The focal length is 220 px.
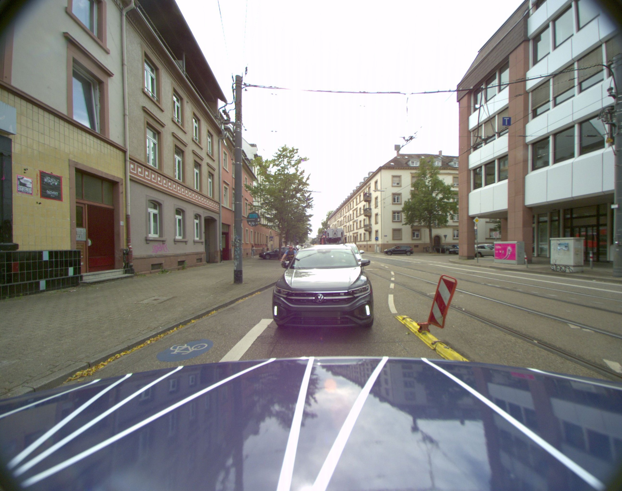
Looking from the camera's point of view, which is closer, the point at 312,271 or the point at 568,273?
the point at 312,271

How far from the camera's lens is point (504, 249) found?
14.9 meters

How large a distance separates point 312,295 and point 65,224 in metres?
8.12

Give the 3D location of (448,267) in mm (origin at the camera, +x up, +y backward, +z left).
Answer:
(-1370, -15649, -9744)

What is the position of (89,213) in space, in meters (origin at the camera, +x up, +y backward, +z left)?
(1.19, -7.48, 7.62)

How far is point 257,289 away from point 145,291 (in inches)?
145

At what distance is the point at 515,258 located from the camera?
1422 cm

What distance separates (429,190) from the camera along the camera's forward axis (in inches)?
1312

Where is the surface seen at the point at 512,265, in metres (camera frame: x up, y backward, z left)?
(-1.16, -14.37, -13.20)

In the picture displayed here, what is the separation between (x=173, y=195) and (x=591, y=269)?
74.9 ft

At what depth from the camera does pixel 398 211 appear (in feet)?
127

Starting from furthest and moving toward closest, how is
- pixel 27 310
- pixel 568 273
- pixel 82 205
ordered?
1. pixel 568 273
2. pixel 82 205
3. pixel 27 310

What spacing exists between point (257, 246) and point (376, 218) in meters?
23.4

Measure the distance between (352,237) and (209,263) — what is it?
48.7 m

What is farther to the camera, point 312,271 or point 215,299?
point 215,299

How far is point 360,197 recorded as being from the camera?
177 feet

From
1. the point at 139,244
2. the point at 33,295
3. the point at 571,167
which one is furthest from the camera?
the point at 571,167

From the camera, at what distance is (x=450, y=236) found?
39.1 meters

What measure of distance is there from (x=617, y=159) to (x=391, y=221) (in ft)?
98.3

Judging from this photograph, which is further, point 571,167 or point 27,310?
point 571,167

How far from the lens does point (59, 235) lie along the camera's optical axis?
6369mm

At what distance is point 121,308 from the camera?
5.47m

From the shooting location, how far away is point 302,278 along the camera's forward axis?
440 centimetres
